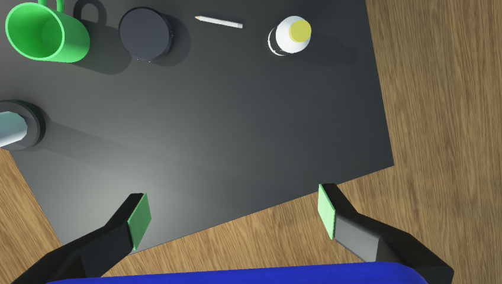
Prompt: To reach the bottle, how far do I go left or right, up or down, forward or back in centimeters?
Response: You'd move 7.7 cm to the right, 8.5 cm up and 30.4 cm forward.

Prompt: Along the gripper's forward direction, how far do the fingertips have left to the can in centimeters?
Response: Roughly 36.2 cm.

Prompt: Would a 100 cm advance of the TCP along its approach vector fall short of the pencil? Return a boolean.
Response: False

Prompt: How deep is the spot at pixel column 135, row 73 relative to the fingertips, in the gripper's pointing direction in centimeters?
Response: Around 38.7 cm forward.

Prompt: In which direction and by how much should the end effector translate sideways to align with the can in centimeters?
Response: Best guess: 14.9 cm to the left.

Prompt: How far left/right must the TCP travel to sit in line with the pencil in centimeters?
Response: 3.1 cm to the left.

